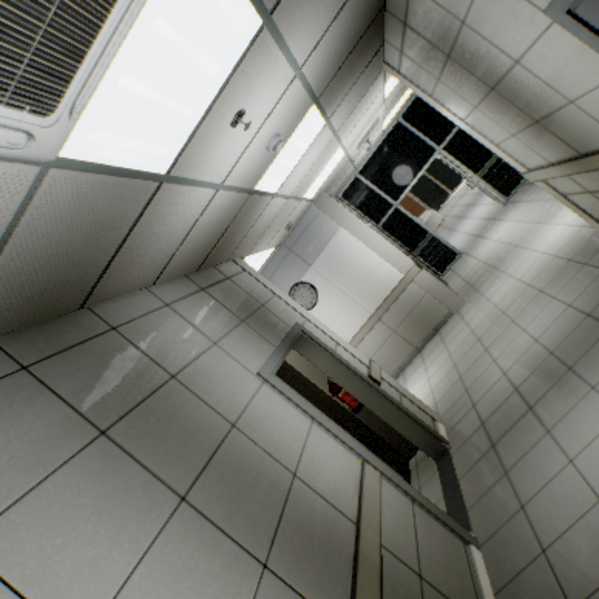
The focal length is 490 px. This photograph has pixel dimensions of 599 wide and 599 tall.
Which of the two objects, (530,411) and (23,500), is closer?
(23,500)

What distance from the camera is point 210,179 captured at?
136 inches

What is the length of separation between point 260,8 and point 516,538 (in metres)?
3.80

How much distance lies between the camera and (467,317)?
327 inches

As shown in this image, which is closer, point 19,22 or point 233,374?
point 19,22

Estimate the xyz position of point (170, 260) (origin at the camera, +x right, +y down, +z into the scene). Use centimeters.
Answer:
(-104, -32, 394)

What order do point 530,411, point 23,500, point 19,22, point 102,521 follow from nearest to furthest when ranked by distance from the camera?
point 19,22 → point 23,500 → point 102,521 → point 530,411

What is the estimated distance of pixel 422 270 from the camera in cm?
908

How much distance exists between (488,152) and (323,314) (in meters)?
5.83

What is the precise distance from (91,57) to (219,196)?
93.5 inches

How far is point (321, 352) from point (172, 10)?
13.6ft

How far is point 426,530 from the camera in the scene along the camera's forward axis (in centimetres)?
363

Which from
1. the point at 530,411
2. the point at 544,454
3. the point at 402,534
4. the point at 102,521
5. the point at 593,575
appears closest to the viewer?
the point at 102,521

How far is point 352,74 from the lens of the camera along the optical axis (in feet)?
16.4

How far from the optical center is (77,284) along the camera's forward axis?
8.98 ft

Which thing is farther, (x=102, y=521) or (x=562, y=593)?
(x=562, y=593)

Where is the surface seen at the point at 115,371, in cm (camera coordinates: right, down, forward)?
(-104, 40, 276)

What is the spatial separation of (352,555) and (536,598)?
1.25 m

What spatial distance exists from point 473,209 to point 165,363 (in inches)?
558

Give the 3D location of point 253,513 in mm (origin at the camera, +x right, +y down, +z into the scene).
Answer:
(-239, 1095, 2547)

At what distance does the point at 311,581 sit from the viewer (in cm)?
242

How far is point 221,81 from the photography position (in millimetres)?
2564

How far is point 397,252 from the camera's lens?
358 inches
